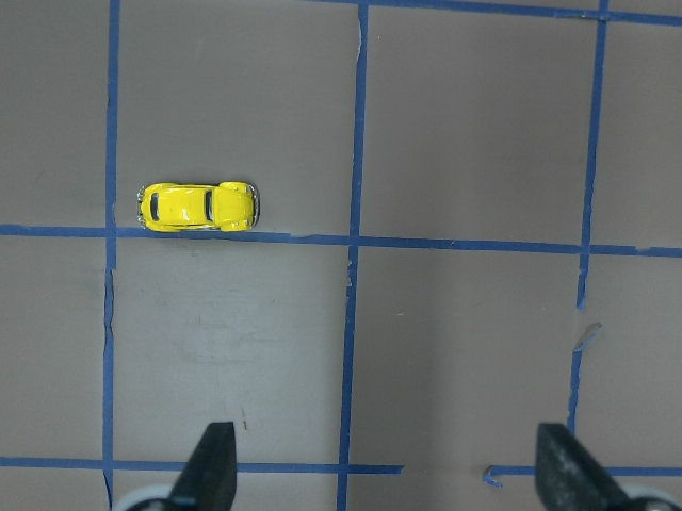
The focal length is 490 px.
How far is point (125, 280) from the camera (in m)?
0.49
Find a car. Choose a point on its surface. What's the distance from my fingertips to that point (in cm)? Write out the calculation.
Where the fingertips would meet: at (382, 434), depth: about 16.0 cm
Car: at (168, 207), depth: about 45.3 cm
Ahead = object depth - fingertip depth = 45.3 - 16.0 = 29.3 cm
Right of the fingertips: about -17.3 cm
Down from the fingertips: about -10.4 cm
Distance = sqrt(ahead^2 + right^2 + down^2) = sqrt(29.3^2 + (-17.3)^2 + (-10.4)^2) = 35.6 cm
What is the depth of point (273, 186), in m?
0.49
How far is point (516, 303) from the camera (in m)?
0.51
